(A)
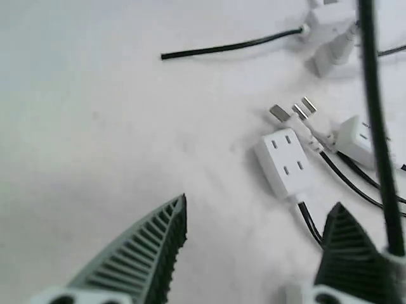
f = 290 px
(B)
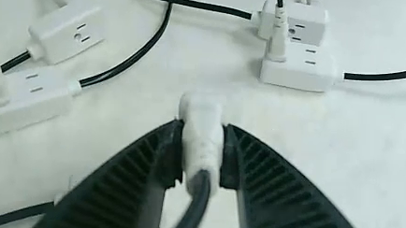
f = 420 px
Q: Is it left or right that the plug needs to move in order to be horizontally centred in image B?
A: Right
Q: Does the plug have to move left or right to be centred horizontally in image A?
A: Left
